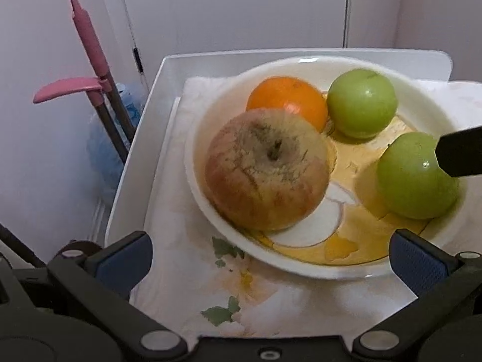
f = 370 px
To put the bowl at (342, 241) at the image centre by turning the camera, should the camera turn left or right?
right
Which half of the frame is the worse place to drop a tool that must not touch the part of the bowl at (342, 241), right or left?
right
